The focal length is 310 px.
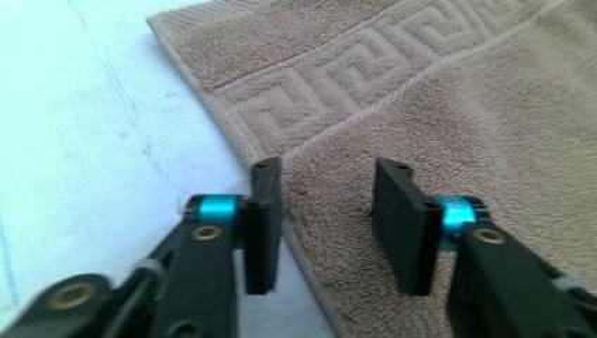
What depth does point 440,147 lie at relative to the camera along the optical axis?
0.360 ft

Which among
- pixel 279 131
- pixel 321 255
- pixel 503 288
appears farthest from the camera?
pixel 279 131

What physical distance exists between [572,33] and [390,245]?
6.87 inches

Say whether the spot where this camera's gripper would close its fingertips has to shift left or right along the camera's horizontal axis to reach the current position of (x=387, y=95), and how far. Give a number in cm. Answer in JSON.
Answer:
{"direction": "right", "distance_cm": 3.1}

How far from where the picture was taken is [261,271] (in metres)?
0.07

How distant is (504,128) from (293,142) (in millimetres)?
84

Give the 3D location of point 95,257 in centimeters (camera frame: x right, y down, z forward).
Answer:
(-6.8, 2.9, 10.1)

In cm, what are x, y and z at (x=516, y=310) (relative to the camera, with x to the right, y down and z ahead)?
(3.6, 2.3, 5.0)

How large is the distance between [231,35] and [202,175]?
7.9 cm

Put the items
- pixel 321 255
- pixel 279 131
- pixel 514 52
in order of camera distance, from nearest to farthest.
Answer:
1. pixel 321 255
2. pixel 279 131
3. pixel 514 52

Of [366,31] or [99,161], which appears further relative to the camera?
[366,31]

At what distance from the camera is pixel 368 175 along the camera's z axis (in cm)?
11.0

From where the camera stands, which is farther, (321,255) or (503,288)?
(321,255)

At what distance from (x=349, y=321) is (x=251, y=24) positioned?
0.14 meters

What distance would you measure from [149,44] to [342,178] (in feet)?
0.38

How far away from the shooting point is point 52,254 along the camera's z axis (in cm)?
10.1

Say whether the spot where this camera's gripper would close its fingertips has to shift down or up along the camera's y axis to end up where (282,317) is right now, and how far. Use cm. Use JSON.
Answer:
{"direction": "down", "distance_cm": 3.9}

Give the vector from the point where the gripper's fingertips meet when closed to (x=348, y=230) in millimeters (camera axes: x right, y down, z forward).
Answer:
(7, 13, -9)

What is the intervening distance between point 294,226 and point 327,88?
6.7 centimetres

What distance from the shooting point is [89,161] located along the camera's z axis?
11.7cm

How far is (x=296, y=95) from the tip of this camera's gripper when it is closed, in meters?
0.05

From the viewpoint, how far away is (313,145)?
0.409 ft

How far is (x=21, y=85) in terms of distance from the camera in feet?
0.44

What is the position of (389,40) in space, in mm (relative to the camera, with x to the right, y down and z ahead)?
(46, -66, 156)

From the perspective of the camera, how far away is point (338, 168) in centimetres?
12.0

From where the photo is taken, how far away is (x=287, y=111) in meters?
0.13

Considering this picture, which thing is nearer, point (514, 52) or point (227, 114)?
point (227, 114)
